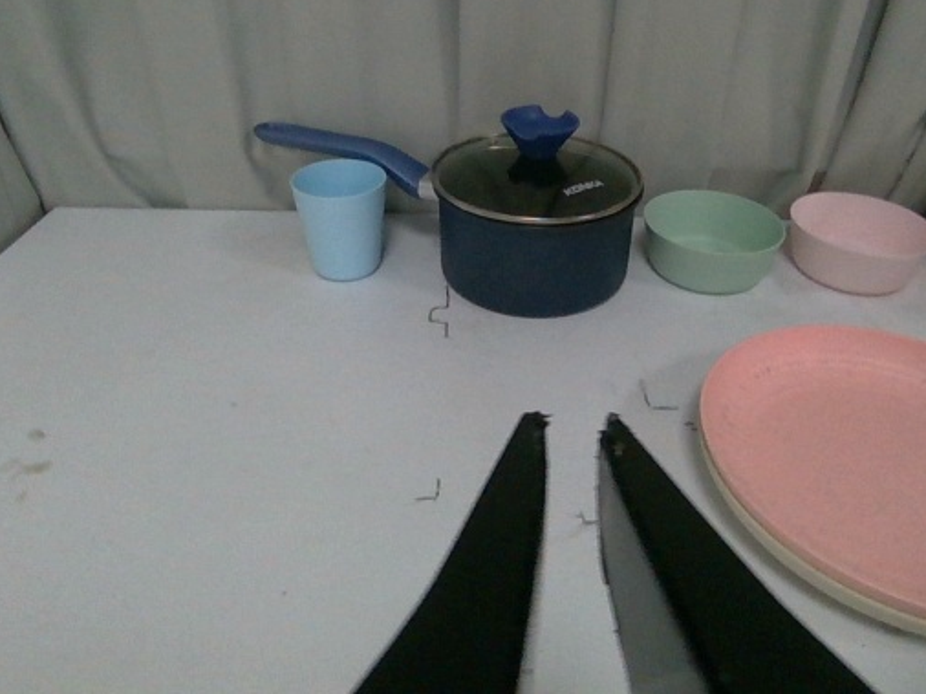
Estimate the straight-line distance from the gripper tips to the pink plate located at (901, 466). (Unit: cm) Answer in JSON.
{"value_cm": 41.6}
